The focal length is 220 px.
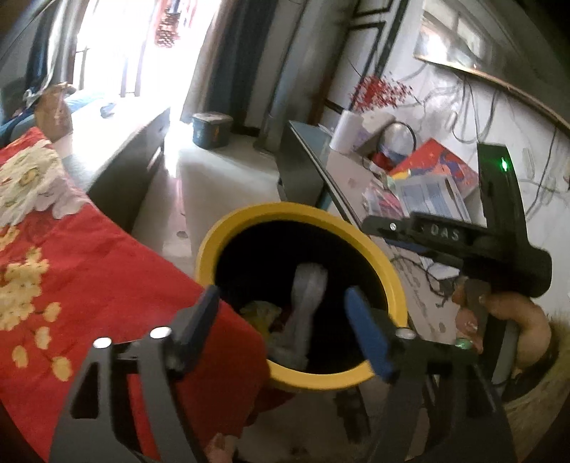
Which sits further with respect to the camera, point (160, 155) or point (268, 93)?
point (268, 93)

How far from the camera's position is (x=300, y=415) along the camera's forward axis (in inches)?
17.09

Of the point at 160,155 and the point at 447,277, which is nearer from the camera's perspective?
the point at 447,277

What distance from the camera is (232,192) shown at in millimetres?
1225

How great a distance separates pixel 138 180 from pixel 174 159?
0.620 m

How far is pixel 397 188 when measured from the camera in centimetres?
59.6

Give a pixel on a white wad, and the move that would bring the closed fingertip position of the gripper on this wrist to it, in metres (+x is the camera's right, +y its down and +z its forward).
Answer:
(306, 296), offset (0.041, 0.076, 0.248)

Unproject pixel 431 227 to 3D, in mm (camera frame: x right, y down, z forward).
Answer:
(99, -4, 122)

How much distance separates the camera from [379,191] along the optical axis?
645 millimetres

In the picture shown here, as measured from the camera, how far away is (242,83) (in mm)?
1505

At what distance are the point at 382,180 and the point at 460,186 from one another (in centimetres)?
30.8

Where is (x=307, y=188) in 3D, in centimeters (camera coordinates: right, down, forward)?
(9.1, -17.5, 83.8)

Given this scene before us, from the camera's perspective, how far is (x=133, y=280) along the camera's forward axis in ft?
0.383

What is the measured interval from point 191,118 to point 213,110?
0.690ft

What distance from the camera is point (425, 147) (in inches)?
26.56

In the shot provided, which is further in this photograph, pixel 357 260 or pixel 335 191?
pixel 335 191

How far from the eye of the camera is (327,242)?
35.7 cm

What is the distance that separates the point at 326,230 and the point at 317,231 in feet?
0.048
